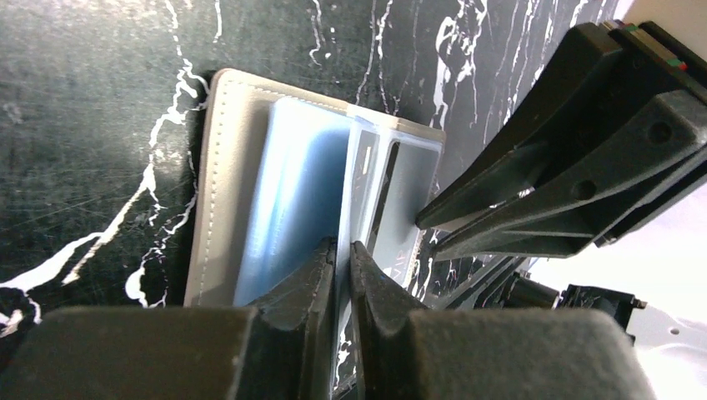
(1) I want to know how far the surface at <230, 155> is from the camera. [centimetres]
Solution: 11.5 centimetres.
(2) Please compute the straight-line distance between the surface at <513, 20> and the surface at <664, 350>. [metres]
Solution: 0.365 metres.
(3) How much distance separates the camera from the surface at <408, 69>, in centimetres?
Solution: 17.9 centimetres.
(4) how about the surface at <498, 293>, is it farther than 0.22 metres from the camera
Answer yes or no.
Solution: Yes.
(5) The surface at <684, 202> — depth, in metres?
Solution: 0.562 metres.
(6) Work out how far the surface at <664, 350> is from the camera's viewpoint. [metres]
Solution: 0.365 metres.
